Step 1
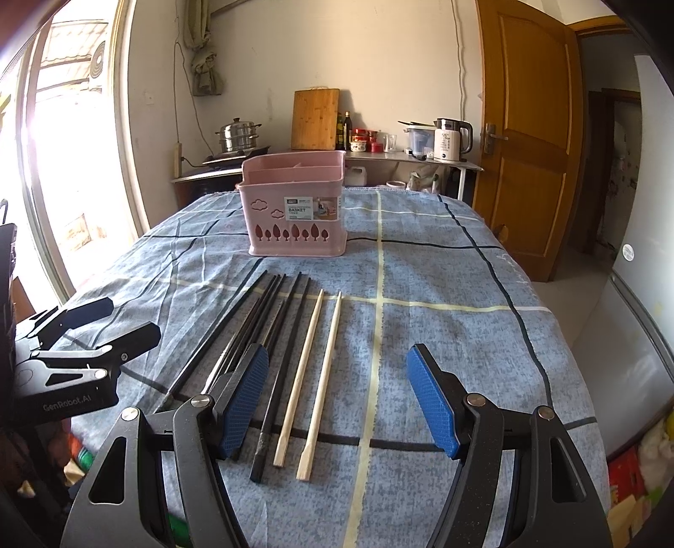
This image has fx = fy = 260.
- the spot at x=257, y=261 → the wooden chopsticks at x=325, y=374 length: 0.219 m.
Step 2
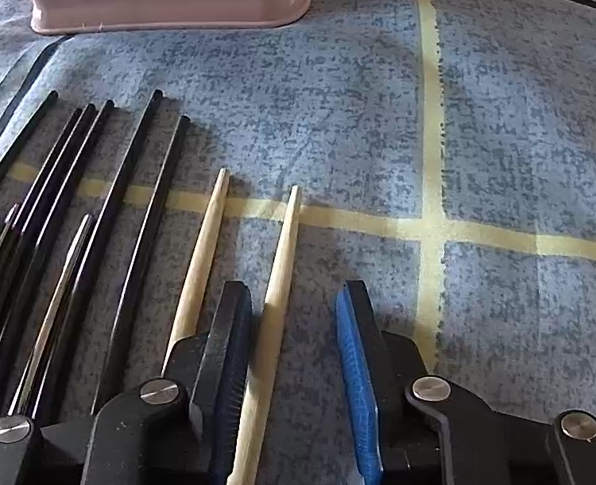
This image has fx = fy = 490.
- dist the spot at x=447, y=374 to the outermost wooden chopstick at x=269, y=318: 0.049 m.
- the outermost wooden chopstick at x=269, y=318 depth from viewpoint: 0.129 m.
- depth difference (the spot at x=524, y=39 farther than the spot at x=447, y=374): 0.065 m.
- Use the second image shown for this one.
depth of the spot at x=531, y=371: 0.118 m.
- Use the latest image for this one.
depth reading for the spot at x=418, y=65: 0.176 m.
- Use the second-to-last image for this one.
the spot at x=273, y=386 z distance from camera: 0.198 m.
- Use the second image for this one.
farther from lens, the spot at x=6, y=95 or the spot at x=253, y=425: The spot at x=6, y=95.
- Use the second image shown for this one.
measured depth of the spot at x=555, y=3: 0.200 m.
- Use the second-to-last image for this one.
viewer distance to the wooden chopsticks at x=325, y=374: 0.204 m.
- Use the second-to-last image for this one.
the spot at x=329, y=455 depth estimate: 0.147 m.
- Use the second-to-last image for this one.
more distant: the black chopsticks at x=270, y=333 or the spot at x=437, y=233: The spot at x=437, y=233.
